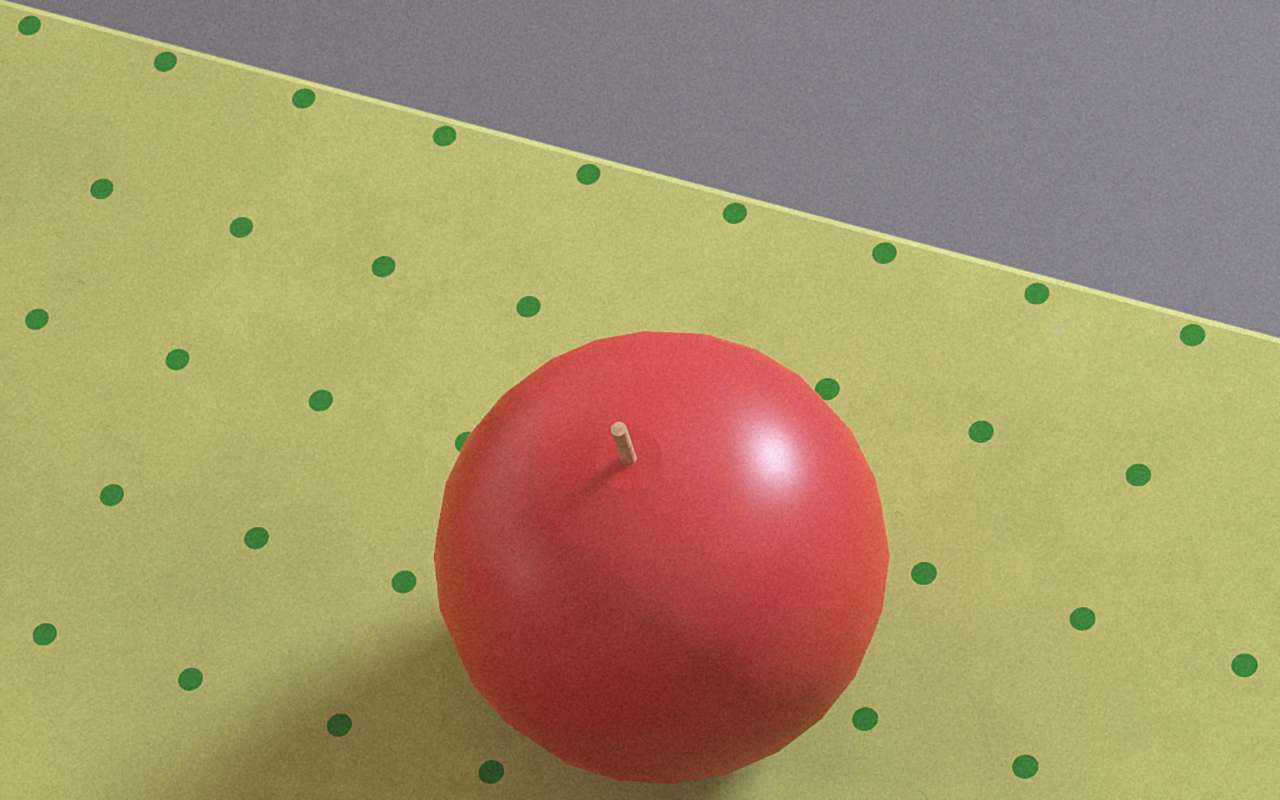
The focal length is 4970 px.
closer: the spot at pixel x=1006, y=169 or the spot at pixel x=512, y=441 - The spot at pixel x=512, y=441
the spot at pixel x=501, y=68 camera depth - 1.791 m
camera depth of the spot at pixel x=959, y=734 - 0.838 m
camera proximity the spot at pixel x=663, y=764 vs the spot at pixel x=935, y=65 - The spot at pixel x=663, y=764
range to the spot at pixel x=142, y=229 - 0.912 m
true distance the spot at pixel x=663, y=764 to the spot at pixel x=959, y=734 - 0.059 m
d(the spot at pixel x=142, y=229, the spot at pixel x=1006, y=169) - 0.855 m
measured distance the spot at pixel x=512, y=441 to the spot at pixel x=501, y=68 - 0.995 m
